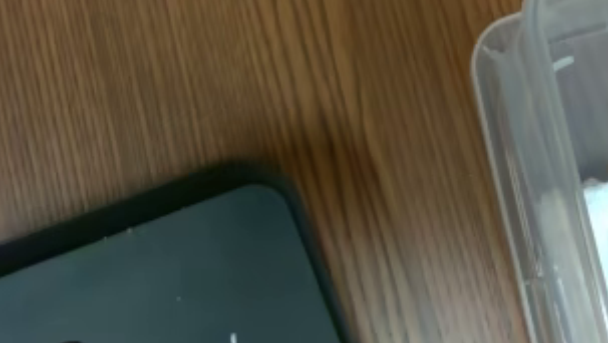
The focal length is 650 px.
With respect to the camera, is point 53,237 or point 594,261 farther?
point 53,237

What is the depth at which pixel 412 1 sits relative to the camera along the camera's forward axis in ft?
0.958

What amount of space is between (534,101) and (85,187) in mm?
198

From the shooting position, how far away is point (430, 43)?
0.291 metres

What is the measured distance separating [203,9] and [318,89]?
62 mm

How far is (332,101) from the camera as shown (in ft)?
0.965

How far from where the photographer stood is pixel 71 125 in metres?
0.304

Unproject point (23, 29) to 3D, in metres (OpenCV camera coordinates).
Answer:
(-0.121, -0.063, 0.307)

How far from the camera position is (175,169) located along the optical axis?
299 mm

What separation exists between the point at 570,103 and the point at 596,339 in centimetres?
12.6

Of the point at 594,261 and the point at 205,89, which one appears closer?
the point at 594,261

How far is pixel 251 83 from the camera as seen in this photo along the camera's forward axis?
0.297 meters

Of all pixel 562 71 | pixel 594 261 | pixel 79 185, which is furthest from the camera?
pixel 79 185

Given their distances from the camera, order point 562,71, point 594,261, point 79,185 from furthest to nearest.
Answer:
point 79,185
point 562,71
point 594,261

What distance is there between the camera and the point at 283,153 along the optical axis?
0.295 m

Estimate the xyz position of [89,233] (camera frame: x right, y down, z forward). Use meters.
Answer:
(-0.088, 0.026, 0.294)

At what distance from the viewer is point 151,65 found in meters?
0.302

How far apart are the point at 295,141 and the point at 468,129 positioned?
0.078m

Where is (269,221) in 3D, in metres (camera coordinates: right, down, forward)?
(-0.013, 0.022, 0.292)

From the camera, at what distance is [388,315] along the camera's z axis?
28.9cm

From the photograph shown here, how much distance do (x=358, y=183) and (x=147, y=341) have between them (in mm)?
112

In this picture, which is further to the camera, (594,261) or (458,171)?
(458,171)

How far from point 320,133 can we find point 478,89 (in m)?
0.074
